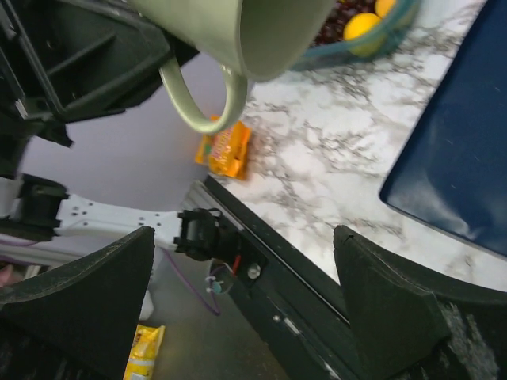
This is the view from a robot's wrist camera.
> To remove the part of the dark blue tray at (446, 181) from the shot by discarding one half, right or left, which half goes?
right
> To move the dark blue tray at (446, 181) toward the middle of the image, do I slide it right or left?
left
